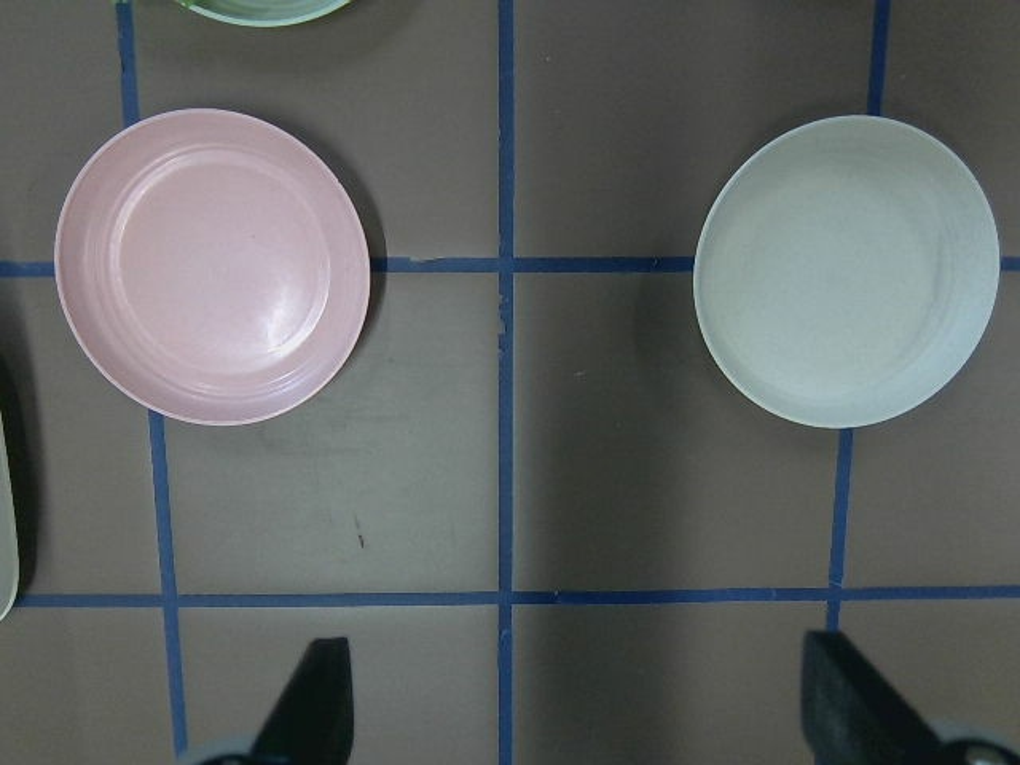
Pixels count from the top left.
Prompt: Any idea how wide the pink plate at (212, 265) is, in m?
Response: Close to 0.201 meters.

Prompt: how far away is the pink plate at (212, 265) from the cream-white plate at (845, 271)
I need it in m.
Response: Somewhere around 0.425 meters.

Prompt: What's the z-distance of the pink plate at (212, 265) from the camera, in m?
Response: About 0.493 meters.

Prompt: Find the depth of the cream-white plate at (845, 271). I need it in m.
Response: About 0.499 meters.

